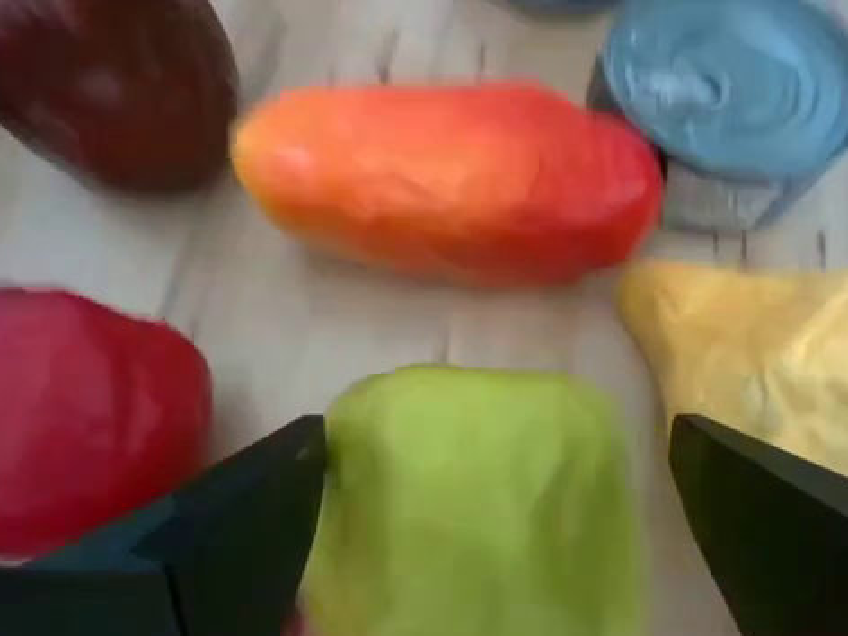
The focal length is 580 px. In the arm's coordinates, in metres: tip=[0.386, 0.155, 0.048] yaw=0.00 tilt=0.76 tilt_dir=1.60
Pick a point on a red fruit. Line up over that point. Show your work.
Red fruit: at (47, 403)
Going straight down, the gripper lands at: (510, 430)
Gap right in the picture ≈ -0.091 m
Gap up in the picture ≈ 0.006 m
Picture right, in the arm's axes = (cos(yaw), sin(yaw)) = (cos(0.00), sin(0.00)) = (1.000, 0.000)
Picture up, in the arm's axes = (-sin(yaw), cos(yaw)) = (0.000, 1.000)
Move = gap right · picture right + gap up · picture up = -0.091 · (1.000, 0.000) + 0.006 · (0.000, 1.000) = (-0.091, 0.006) m
Goal = tip + move = (0.386, 0.155) + (-0.091, 0.006) = (0.295, 0.161) m
Distance to move = √((-0.091)² + 0.006²) = 0.091 m
Lined up already (within 0.02 m)? 0.091 ≥ 0.02, so no
